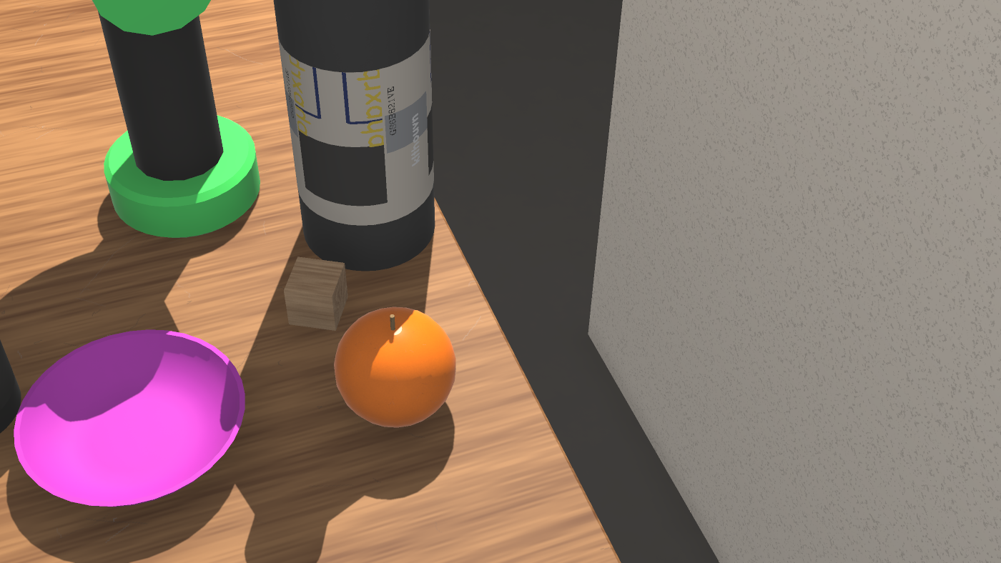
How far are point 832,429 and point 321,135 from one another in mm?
583

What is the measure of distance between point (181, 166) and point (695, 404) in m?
0.743

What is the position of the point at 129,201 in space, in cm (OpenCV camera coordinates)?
(-23.9, -5.2, 78.6)

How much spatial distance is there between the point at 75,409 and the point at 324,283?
0.523 feet

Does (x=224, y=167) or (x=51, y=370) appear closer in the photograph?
(x=51, y=370)

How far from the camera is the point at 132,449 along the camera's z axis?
0.678 meters

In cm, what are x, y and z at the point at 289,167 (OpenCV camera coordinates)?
(-14.8, -8.0, 85.9)

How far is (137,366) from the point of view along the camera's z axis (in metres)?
0.712

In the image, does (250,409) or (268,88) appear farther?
(268,88)

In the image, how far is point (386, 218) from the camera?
2.488ft

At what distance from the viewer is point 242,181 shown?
0.802 metres

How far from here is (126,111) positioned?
76.5 centimetres

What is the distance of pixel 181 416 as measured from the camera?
0.695 metres

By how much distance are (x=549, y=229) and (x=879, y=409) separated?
0.855 m

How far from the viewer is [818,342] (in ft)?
3.497

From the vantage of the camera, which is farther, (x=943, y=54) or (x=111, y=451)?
(x=943, y=54)

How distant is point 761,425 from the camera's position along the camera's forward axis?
1213 mm

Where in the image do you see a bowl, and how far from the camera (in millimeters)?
(129, 418), 693 millimeters
